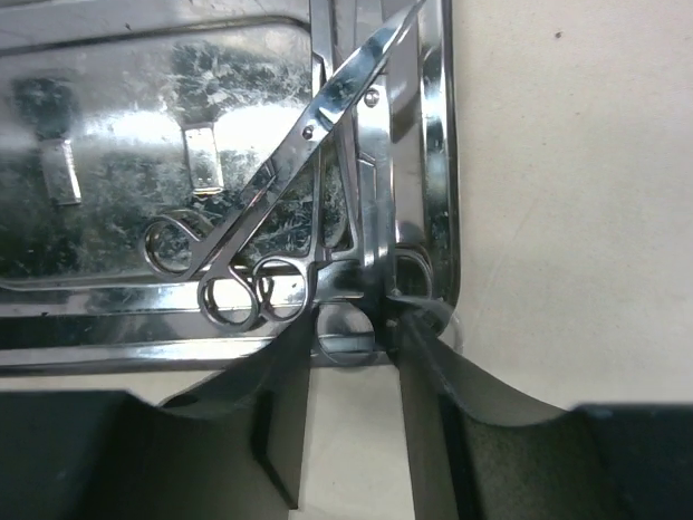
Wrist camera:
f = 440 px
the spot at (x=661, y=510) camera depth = 2.8 cm.
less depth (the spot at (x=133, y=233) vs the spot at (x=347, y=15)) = The spot at (x=347, y=15).
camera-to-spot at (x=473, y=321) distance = 16.4 cm.
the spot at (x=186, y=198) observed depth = 15.9 cm.
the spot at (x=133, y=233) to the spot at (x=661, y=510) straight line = 17.2 cm.
